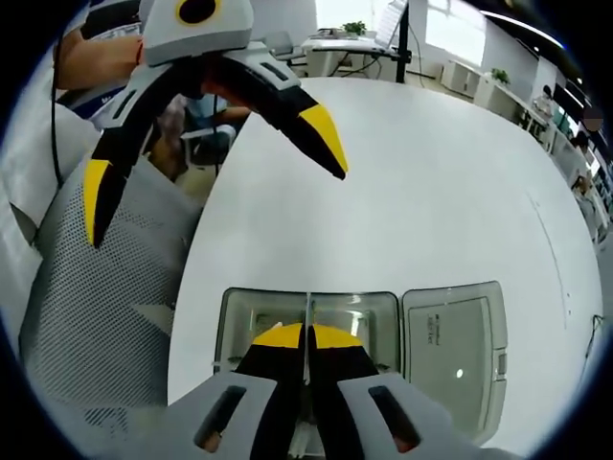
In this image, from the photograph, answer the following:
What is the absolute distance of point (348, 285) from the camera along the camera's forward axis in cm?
16.9

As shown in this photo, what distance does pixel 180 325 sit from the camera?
15.5cm

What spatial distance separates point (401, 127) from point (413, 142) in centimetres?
4.7

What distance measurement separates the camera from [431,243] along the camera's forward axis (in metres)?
0.182

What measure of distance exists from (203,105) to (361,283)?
84.6cm

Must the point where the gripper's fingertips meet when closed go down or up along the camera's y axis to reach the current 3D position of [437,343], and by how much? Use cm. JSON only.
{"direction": "down", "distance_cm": 1.9}

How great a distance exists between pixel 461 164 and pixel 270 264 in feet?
1.069

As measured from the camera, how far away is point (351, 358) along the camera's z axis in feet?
0.230

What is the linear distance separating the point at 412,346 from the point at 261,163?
0.269 metres

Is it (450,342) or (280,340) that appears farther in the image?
(450,342)

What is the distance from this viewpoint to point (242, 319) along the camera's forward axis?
139 millimetres

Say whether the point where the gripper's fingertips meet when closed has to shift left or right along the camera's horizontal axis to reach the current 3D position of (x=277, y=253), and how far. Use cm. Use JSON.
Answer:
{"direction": "left", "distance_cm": 3.2}

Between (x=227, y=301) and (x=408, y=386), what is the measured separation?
0.382 feet

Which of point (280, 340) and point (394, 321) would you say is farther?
point (394, 321)

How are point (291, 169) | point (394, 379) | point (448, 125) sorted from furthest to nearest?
point (448, 125), point (291, 169), point (394, 379)

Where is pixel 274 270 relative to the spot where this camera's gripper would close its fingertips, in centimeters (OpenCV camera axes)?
(-3.4, -2.9, 5.6)

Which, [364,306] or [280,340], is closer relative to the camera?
[280,340]

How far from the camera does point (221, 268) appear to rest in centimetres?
18.5

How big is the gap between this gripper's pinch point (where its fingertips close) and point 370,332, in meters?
0.053

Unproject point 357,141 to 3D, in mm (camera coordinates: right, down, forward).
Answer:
(76, -141, 277)

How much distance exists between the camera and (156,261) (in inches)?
7.01

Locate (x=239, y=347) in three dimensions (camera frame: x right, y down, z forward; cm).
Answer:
(-5.1, 8.6, 13.1)

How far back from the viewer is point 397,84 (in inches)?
17.75

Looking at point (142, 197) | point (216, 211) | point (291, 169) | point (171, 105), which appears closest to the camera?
point (142, 197)

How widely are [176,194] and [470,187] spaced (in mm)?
396

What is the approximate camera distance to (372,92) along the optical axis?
1.311ft

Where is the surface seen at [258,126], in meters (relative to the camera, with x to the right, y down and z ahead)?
(-0.089, -0.195, 0.323)
